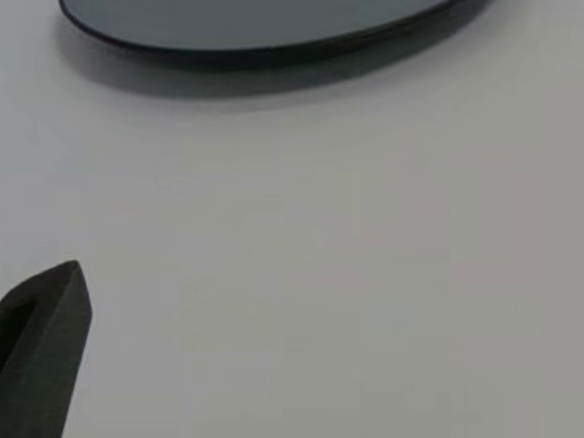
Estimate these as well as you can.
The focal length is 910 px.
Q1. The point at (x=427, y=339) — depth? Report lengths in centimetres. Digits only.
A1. 25.5

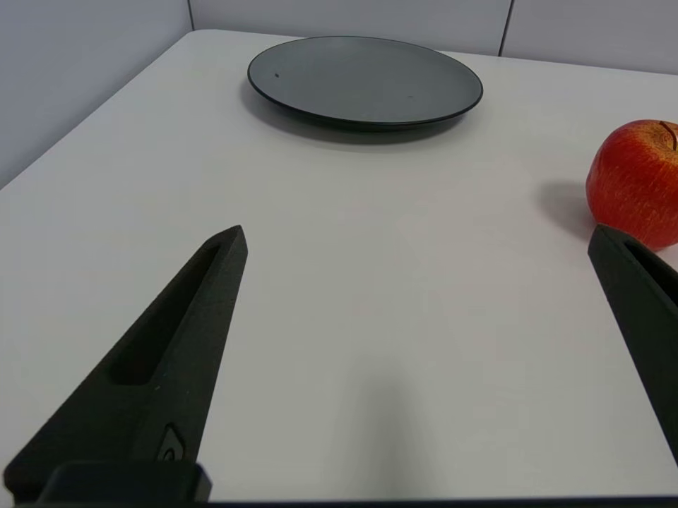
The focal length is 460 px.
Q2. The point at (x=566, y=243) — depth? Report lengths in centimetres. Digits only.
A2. 28.5

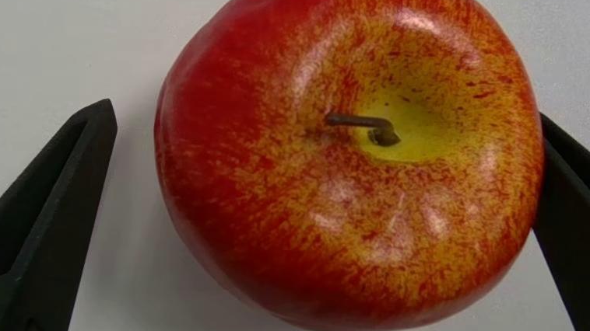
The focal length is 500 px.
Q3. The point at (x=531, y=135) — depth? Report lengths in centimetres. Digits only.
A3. 9.1

